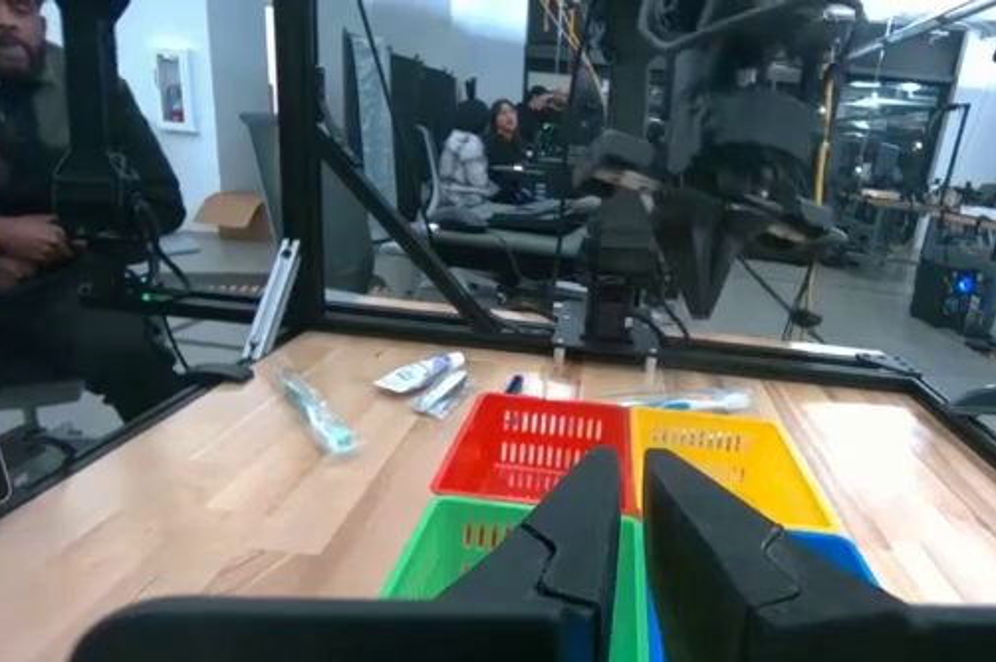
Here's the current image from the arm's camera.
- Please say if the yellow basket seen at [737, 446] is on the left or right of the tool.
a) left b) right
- b
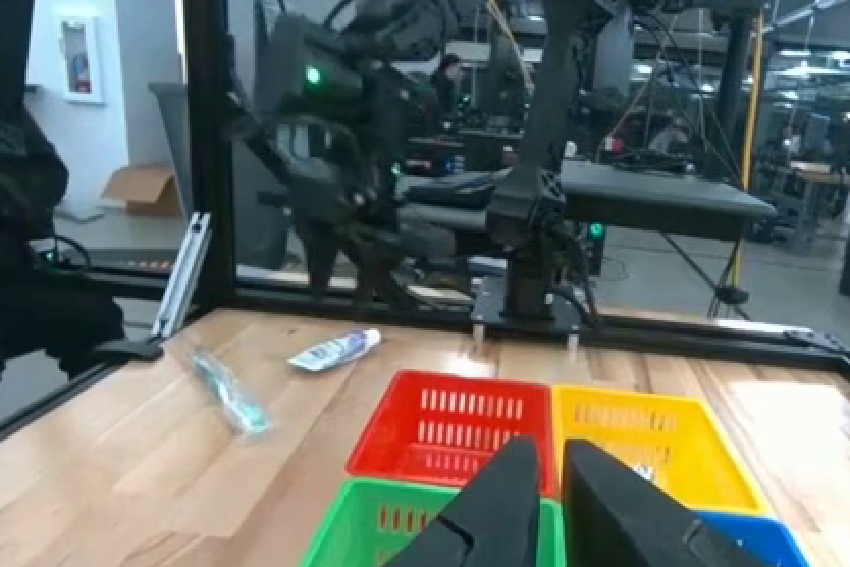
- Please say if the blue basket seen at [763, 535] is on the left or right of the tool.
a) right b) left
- a
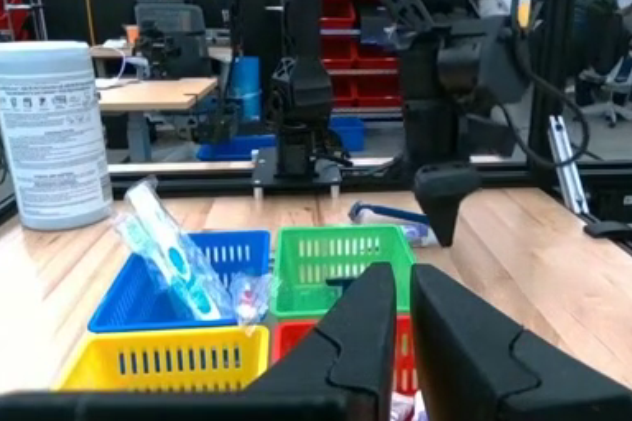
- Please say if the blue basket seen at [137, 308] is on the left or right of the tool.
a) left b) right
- a
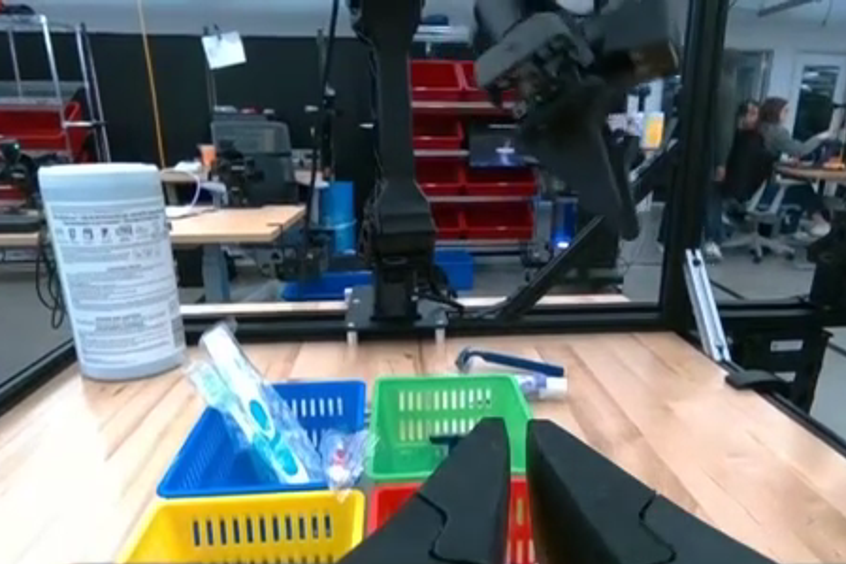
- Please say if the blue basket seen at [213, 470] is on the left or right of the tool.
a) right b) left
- b
